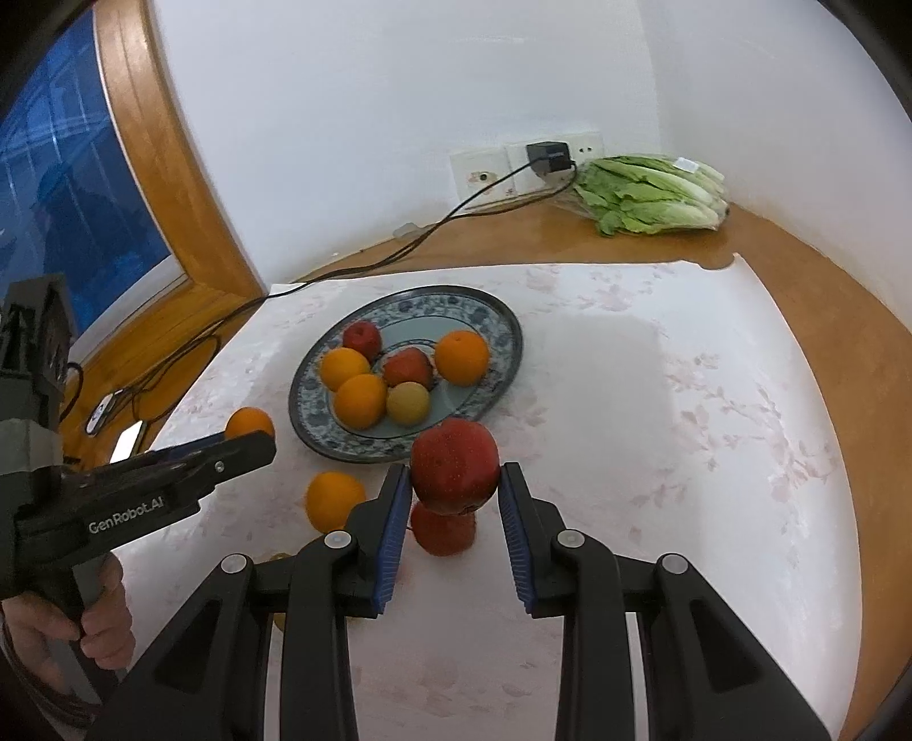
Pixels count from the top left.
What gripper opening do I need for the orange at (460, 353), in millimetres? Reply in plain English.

The true width of the orange at (460, 353) is 34 mm.

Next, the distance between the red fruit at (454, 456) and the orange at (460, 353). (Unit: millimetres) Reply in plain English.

The distance of the red fruit at (454, 456) from the orange at (460, 353) is about 108 mm.

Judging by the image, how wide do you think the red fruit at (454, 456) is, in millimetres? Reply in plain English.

Measured across, the red fruit at (454, 456) comes to 29 mm.

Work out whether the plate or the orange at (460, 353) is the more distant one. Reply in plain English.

Given the plate and the orange at (460, 353), the farther one from the lens is the plate.

